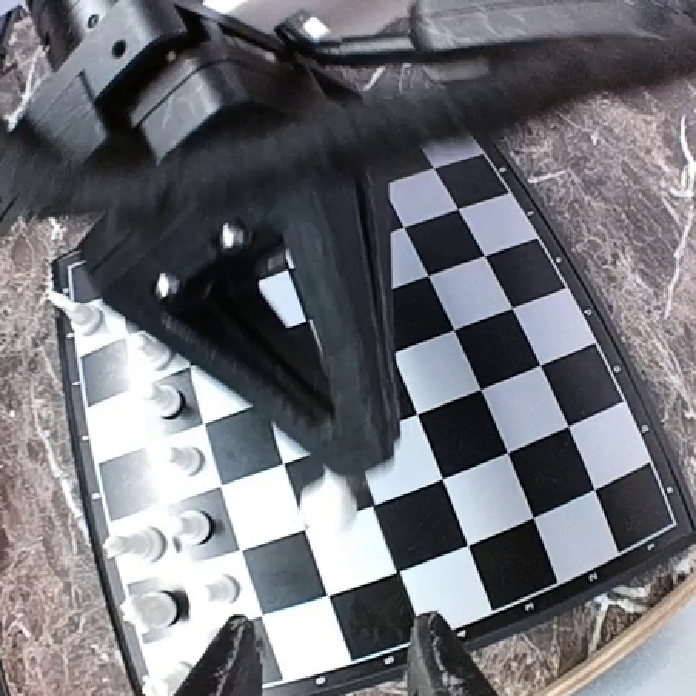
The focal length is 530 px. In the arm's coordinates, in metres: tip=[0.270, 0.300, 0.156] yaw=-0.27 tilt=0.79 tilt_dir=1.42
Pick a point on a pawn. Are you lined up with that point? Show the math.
Pawn: pixel (147, 542)
Spot straight below the gripper: (370, 589)
Error right in the image: about -0.101 m
Error up in the image: about 0.018 m
Image right, in the arm's axes = (cos(yaw), sin(yaw)) = (cos(-0.27), sin(-0.27)) = (0.964, -0.267)
Image up, in the arm's axes = (-sin(yaw), cos(yaw)) = (0.267, 0.964)
Move = error right * image right + error up * image up = -0.101 * (0.964, -0.267) + 0.018 * (0.267, 0.964) = (-0.093, 0.044) m
Goal = tip + move = (0.270, 0.300) + (-0.093, 0.044) = (0.177, 0.344) m
Distance to move = sqrt((-0.093)^2 + 0.044^2) = 0.103 m
Lined up (within 0.02 m)? 0.103 >= 0.02, so no
